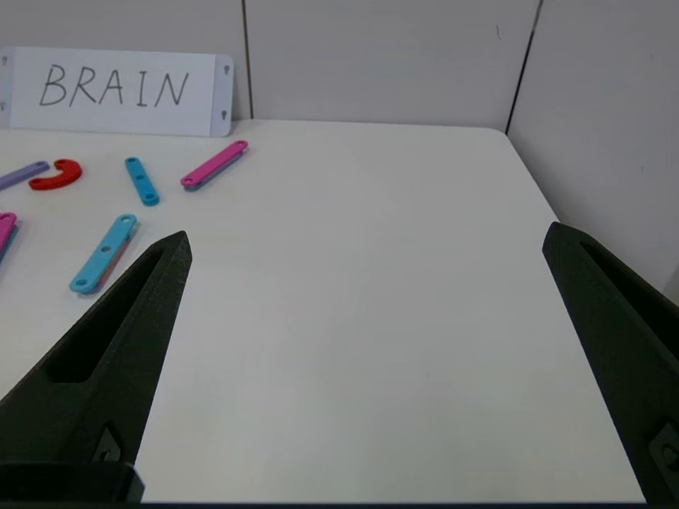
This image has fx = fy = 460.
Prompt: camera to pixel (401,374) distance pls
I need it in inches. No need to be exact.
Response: Pixel (401,374) is at a depth of 13 inches.

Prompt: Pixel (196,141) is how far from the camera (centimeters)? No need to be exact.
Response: The camera sees pixel (196,141) at a depth of 65 centimeters.

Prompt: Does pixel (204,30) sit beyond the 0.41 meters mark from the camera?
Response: Yes

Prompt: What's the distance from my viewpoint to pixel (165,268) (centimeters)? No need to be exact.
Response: The z-distance from the camera to pixel (165,268) is 11 centimeters.

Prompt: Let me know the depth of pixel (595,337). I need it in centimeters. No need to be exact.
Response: Pixel (595,337) sits 10 centimeters from the camera.

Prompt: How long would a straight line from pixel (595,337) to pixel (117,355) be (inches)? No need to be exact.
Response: The direct distance between pixel (595,337) and pixel (117,355) works out to 4 inches.

